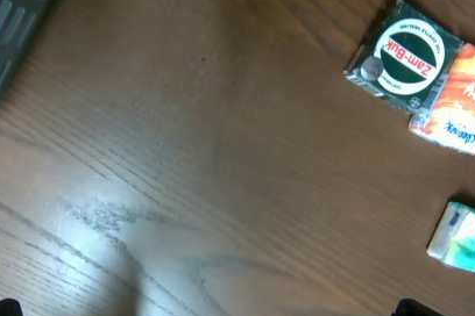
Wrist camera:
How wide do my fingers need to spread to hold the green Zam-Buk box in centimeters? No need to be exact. Maybe 7 centimeters.
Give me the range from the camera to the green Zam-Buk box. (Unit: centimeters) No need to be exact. 29 centimeters, roughly.
